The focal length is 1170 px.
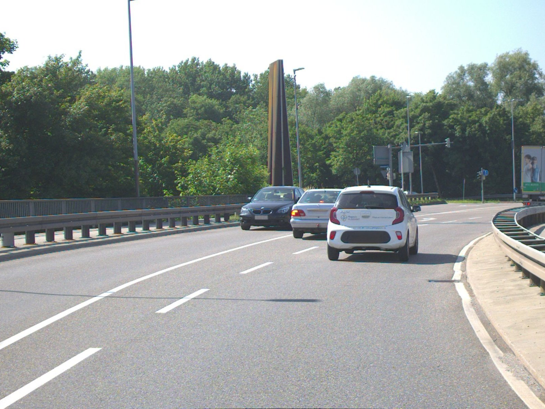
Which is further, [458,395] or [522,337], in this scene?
[522,337]

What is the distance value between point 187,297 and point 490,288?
431 centimetres

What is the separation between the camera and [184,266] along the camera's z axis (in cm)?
2180

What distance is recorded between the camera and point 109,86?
47190 mm

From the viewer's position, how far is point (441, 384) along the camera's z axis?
30.2ft

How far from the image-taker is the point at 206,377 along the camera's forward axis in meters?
9.52

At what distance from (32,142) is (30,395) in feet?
114

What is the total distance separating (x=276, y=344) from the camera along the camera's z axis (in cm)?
1137

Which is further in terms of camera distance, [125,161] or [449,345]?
[125,161]

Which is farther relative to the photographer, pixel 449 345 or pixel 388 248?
pixel 388 248

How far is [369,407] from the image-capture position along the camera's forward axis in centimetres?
824

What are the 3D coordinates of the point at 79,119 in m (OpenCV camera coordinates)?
(-7.17, -3.12, 43.36)

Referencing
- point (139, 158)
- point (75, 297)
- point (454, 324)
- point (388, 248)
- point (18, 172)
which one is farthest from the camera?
point (139, 158)

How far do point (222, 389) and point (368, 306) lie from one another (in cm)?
617

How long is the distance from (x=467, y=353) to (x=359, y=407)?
2.86 m

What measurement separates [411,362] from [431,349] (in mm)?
786

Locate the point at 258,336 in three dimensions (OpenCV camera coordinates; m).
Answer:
(-0.14, 1.34, 11.88)

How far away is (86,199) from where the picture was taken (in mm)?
43661

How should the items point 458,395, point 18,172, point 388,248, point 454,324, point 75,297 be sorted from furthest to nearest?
point 18,172 > point 388,248 > point 75,297 > point 454,324 > point 458,395

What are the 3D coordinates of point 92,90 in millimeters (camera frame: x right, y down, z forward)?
(-7461, -4664, 48352)

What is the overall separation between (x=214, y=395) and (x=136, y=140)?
3819 centimetres

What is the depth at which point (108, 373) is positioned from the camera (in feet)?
31.8

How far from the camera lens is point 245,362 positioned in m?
10.2
